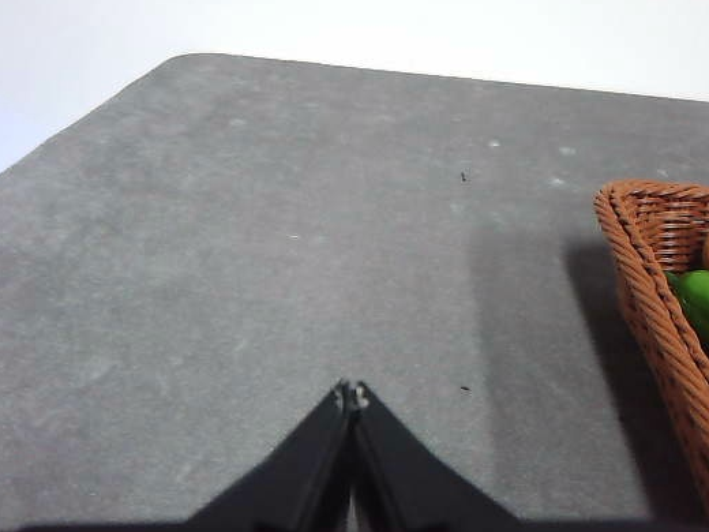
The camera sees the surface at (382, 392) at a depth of 29.1 cm.
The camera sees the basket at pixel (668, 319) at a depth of 25.2 cm.
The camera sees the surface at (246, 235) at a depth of 40.1 cm.
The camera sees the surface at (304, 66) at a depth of 73.6 cm.
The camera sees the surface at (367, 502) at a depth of 10.1 cm.
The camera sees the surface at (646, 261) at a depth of 29.6 cm.
